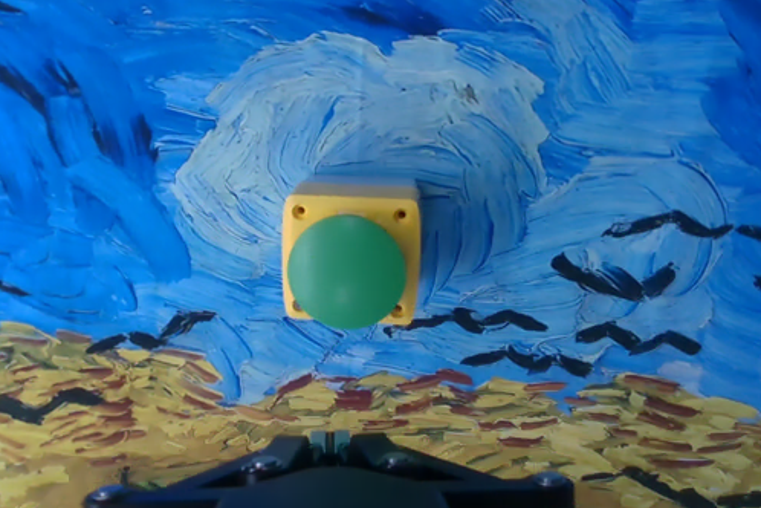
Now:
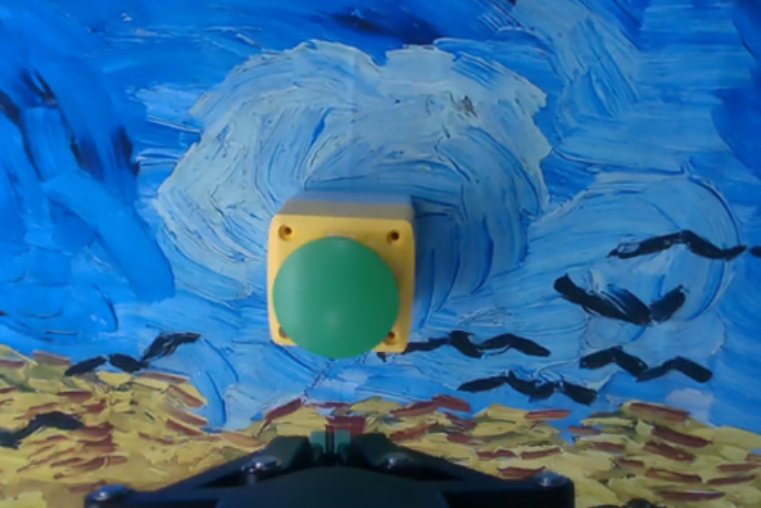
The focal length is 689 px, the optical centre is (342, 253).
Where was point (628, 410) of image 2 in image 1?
[622, 382]
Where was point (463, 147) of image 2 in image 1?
[466, 133]
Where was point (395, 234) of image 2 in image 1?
[402, 213]
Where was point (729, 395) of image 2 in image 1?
[717, 367]
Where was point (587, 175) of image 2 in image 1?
[582, 158]
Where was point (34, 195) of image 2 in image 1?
[57, 179]
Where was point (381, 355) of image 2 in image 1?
[387, 331]
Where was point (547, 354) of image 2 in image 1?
[545, 329]
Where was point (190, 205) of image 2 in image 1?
[206, 189]
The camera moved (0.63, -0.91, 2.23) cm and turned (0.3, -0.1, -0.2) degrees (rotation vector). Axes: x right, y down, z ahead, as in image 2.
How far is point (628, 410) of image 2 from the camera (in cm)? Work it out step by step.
Match in image 1: (622, 382)
Lens distortion: small
Without the rotation = (622, 382) rotated by (-0.3, 0.1, 0.2) degrees = (623, 387)
Disparity in y = 387 − 410 = -23 px
Pixels from centre = 387 − 253 = 134 px
Depth = (focal length × move down − pixels from centre × move ahead) ÷ disparity = (689 × (-0.91) − 134 × 2.23) ÷ (-23) = (-626.99 − 298.82) ÷ (-23) = -925.81 ÷ (-23) = 40.3 cm
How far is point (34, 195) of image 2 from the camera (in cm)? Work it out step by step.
Match in image 1: (57, 179)
Lens distortion: small
Without the rotation = (57, 179) rotated by (-0.3, 0.1, 0.2) degrees = (59, 182)
Disparity in x = 59 − 34 = 25 px
Pixels from centre = 59 − 342 = -283 px
Depth = (focal length × move right − pixels from centre × move ahead) ÷ disparity = (689 × 0.63 − (-283) × 2.23) ÷ 25 = (434.07 − (-631.09)) ÷ 25 = 1065.16 ÷ 25 = 42.6 cm
